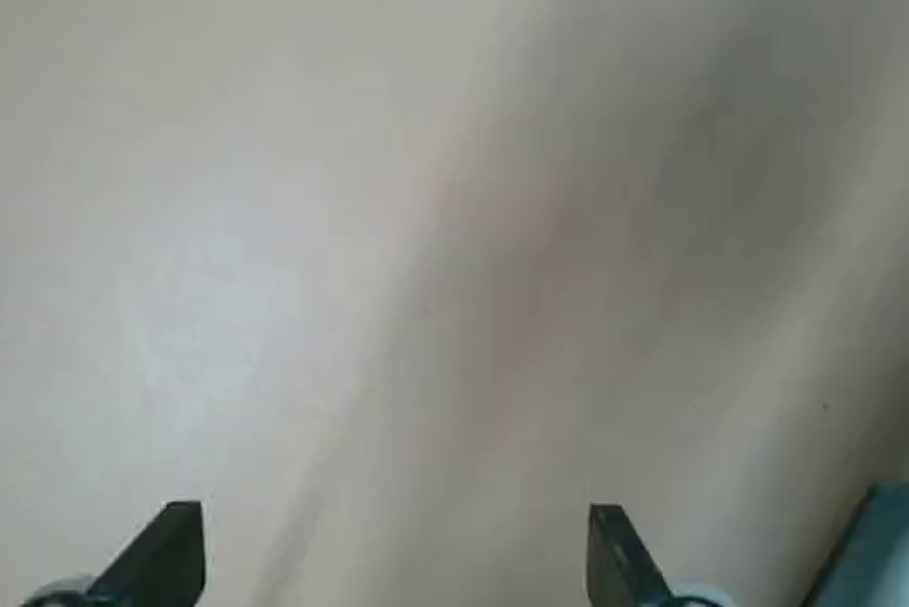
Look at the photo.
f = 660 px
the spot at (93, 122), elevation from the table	0 centimetres
